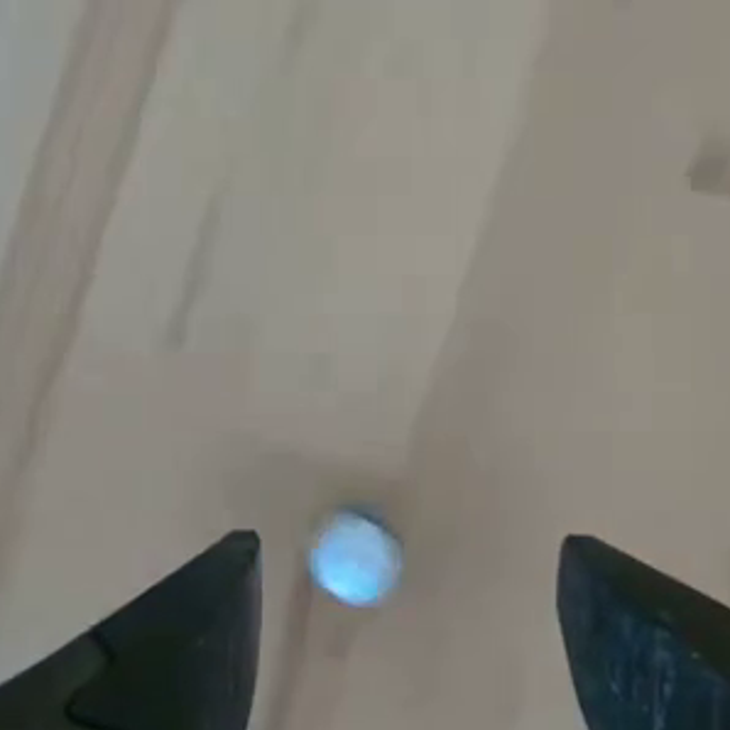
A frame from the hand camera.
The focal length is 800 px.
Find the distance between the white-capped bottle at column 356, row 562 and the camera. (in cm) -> 17.0 cm
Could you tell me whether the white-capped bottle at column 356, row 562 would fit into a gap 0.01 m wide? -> no
